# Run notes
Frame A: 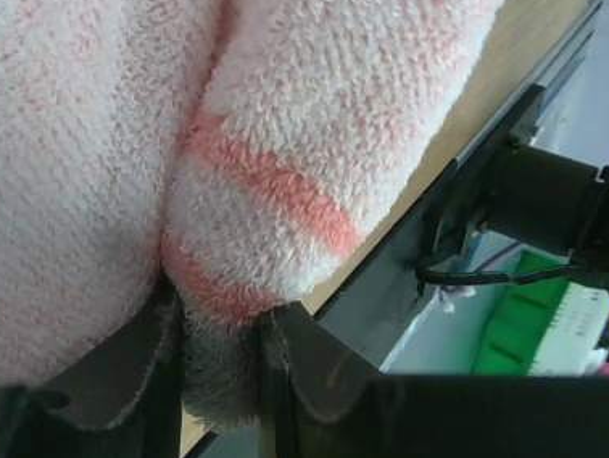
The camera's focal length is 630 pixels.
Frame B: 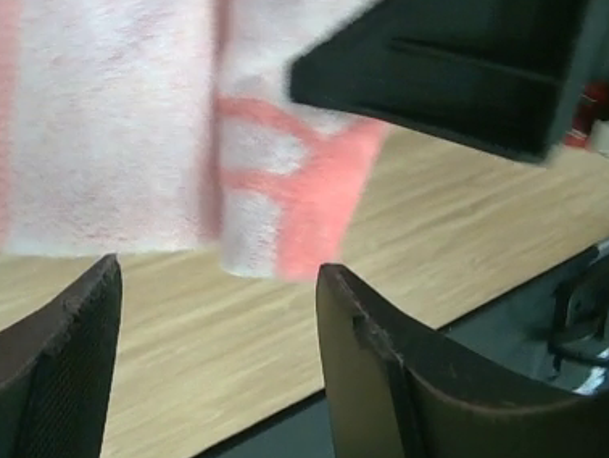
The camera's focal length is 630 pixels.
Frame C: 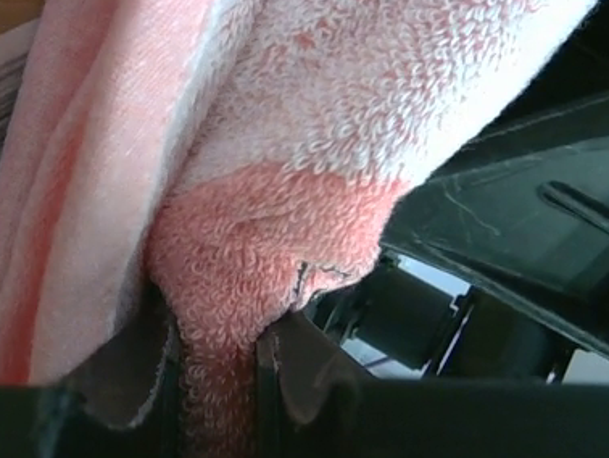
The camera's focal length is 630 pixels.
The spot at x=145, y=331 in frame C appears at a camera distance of 98 mm.
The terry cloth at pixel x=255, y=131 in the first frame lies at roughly 106 mm from the camera.
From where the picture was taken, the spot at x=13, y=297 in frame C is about 105 mm away.
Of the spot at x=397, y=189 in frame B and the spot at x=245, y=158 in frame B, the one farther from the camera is the spot at x=397, y=189 in frame B.
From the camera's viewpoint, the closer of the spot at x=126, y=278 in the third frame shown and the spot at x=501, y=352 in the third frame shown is the spot at x=126, y=278 in the third frame shown.
